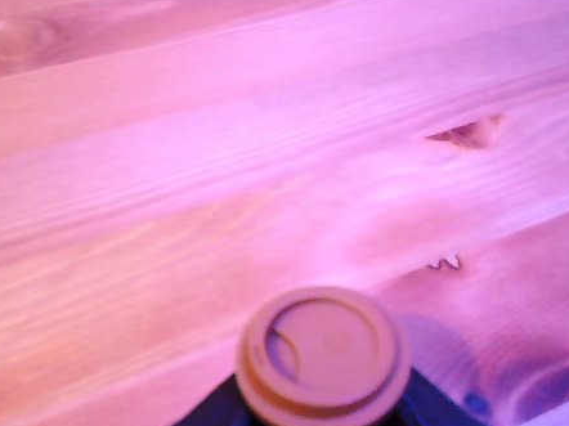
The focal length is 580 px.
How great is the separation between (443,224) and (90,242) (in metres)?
0.099

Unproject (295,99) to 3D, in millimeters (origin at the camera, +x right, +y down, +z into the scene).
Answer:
(4, -40, 205)

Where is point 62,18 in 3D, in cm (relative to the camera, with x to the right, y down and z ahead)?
(-9.1, -7.9, 24.4)

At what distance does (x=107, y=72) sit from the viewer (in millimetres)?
218

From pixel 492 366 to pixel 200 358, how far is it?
0.068 metres

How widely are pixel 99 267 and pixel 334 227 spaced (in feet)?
0.212

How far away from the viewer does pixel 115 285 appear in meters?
0.152

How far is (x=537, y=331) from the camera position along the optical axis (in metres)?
0.140

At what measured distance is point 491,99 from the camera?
0.202 meters

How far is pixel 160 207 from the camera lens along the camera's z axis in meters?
0.171

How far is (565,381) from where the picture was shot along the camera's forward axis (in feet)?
0.428

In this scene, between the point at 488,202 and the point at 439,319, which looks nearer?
the point at 439,319

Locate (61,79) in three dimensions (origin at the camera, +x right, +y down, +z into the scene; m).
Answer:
(-0.081, -0.048, 0.215)

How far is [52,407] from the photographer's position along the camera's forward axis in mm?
130

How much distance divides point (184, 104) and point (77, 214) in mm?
57

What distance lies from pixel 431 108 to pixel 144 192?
0.327 feet

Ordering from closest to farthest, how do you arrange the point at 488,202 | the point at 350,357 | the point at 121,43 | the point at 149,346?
the point at 350,357
the point at 149,346
the point at 488,202
the point at 121,43

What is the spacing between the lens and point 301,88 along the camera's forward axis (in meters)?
0.210

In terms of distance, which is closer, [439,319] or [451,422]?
[451,422]

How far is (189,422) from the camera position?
0.092 m

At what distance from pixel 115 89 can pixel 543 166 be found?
0.147 metres

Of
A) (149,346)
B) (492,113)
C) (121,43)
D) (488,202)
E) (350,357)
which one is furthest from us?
(121,43)

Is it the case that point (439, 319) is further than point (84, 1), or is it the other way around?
point (84, 1)
